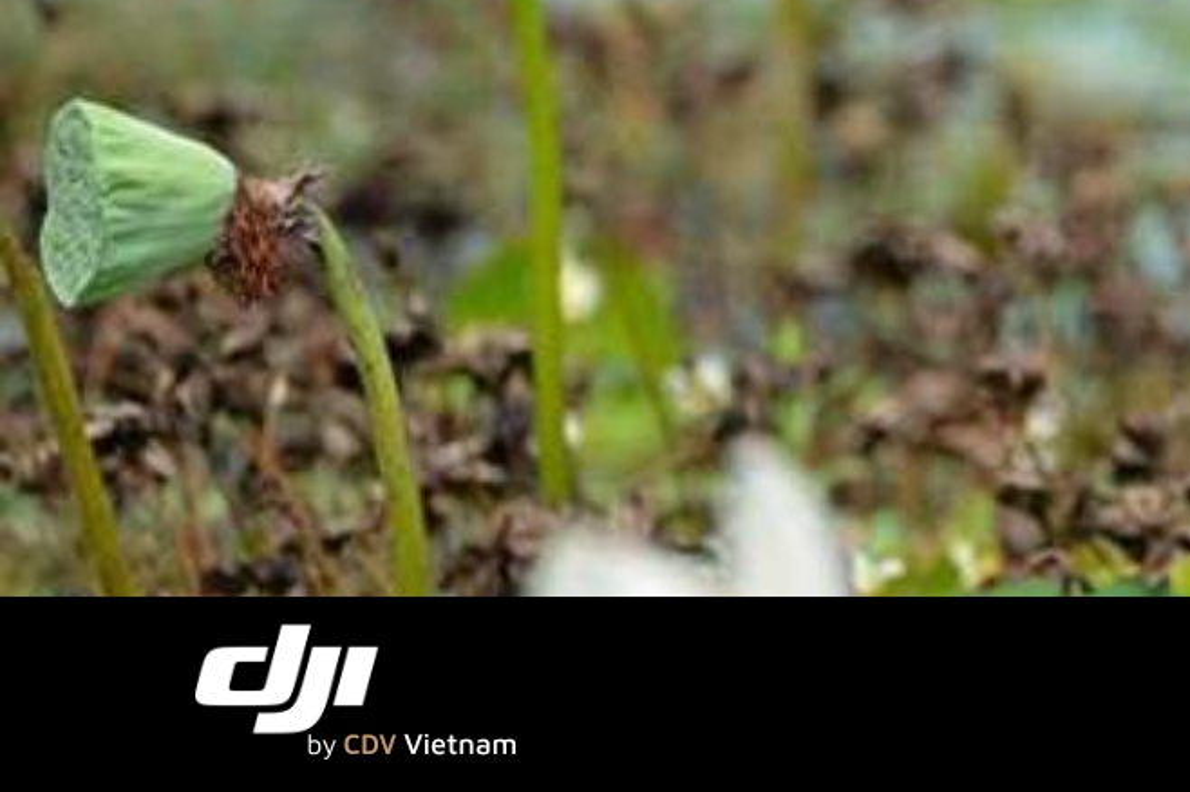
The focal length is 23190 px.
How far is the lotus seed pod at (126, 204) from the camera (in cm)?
597.8
